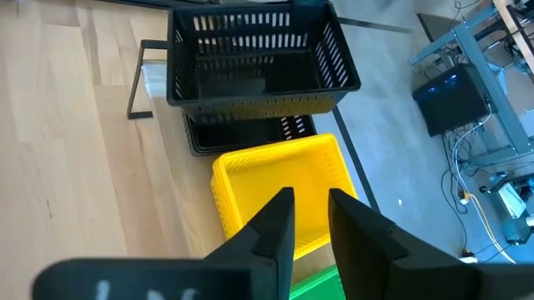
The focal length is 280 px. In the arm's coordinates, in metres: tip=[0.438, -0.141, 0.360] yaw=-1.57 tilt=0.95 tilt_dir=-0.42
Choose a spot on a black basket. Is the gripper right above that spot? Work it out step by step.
Black basket: pixel (260, 61)
Spot straight below the gripper: (158, 272)
Gap right in the image ≈ 0.046 m
Gap up in the image ≈ 0.238 m
Image right, in the arm's axes = (cos(yaw), sin(yaw)) = (cos(-1.57), sin(-1.57)) = (0.001, -1.000)
Image up, in the arm's axes = (-sin(yaw), cos(yaw)) = (1.000, 0.001)
Move = gap right · image right + gap up · image up = 0.046 · (0.001, -1.000) + 0.238 · (1.000, 0.001) = (0.238, -0.046) m
Target = tip + move = (0.438, -0.141) + (0.238, -0.046) = (0.676, -0.187) m
Length of the move = √(0.238² + (-0.046)²) = 0.242 m
Lined up (within 0.02 m)? 0.242 ≥ 0.02, so no
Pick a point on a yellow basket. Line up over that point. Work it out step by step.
Yellow basket: pixel (301, 163)
Spot straight below the gripper: (158, 272)
Gap right in the image ≈ 0.117 m
Gap up in the image ≈ 0.119 m
Image right, in the arm's axes = (cos(yaw), sin(yaw)) = (cos(-1.57), sin(-1.57)) = (0.001, -1.000)
Image up, in the arm's axes = (-sin(yaw), cos(yaw)) = (1.000, 0.001)
Move = gap right · image right + gap up · image up = 0.117 · (0.001, -1.000) + 0.119 · (1.000, 0.001) = (0.119, -0.117) m
Target = tip + move = (0.438, -0.141) + (0.119, -0.117) = (0.557, -0.258) m
Length of the move = √(0.119² + (-0.117)²) = 0.167 m
Lined up already (within 0.02 m)? 0.167 ≥ 0.02, so no
